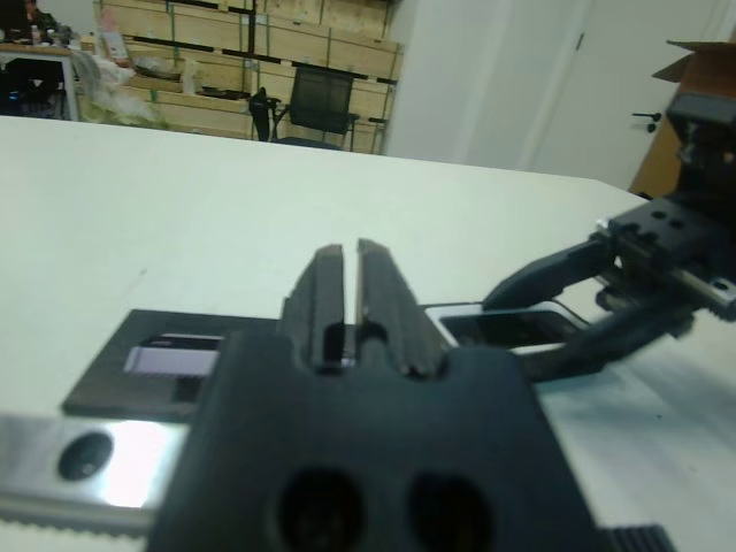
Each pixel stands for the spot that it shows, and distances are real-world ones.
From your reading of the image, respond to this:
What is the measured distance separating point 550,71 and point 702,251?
8.997ft

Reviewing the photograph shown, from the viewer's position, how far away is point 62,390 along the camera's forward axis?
0.135 metres

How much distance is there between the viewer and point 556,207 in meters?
0.536

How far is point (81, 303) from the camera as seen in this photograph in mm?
180

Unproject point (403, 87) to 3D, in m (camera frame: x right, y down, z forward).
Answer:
(0.358, -1.230, 2.198)

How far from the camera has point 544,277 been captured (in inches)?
7.87

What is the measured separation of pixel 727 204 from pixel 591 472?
0.473 ft

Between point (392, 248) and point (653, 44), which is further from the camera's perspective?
point (653, 44)

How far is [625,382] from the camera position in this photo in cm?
19.6

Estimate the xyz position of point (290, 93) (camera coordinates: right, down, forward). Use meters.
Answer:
(-0.371, -1.191, 2.194)

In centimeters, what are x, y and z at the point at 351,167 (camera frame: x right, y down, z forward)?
(0.6, -17.8, 54.5)

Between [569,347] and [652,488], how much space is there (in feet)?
0.217

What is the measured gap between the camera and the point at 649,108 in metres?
1.729

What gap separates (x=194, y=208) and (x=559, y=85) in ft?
9.208

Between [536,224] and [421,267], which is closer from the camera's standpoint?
[421,267]

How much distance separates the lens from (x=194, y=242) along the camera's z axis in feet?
0.839

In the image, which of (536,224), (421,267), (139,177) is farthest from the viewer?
(536,224)

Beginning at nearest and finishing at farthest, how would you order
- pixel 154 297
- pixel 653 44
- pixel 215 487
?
pixel 215 487 → pixel 154 297 → pixel 653 44

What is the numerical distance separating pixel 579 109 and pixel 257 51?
6.778 ft

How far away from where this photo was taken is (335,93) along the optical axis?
205.2 centimetres

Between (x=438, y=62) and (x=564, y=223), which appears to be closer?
(x=564, y=223)

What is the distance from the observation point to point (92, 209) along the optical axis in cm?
27.5

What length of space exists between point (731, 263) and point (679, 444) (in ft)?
0.299
